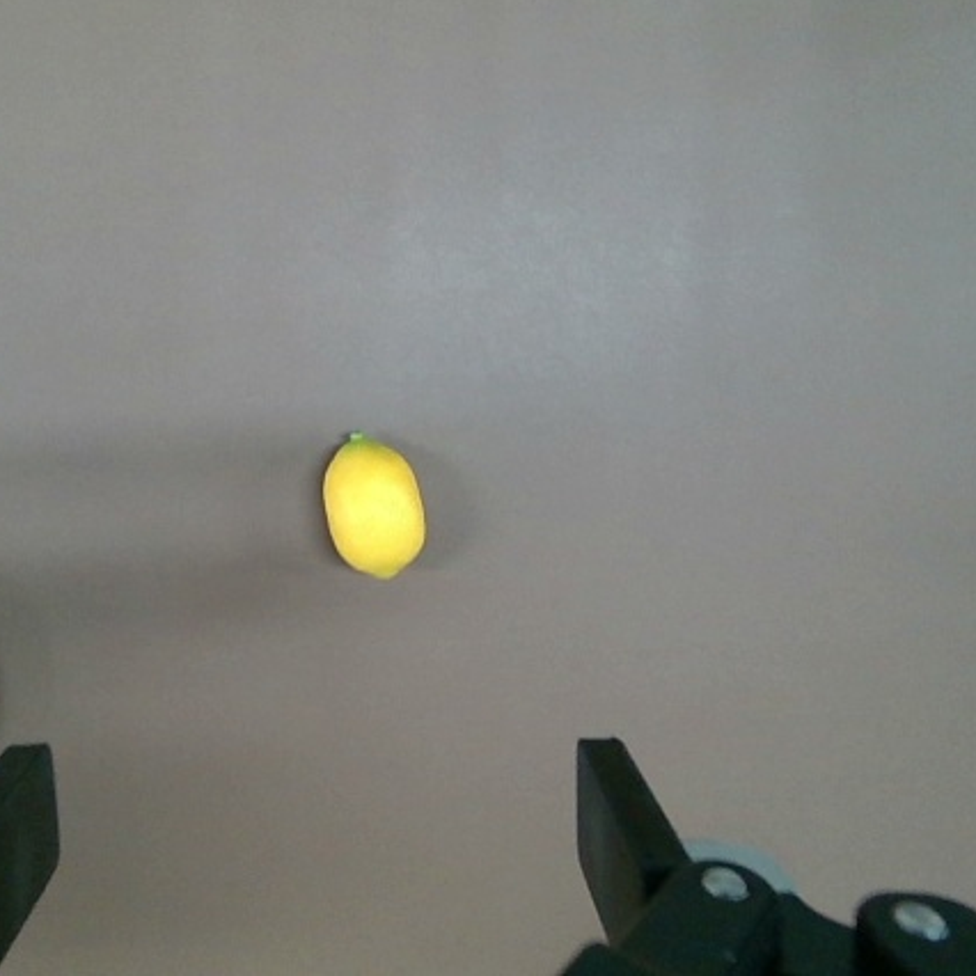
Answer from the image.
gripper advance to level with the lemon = 37 centimeters
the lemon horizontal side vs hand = right
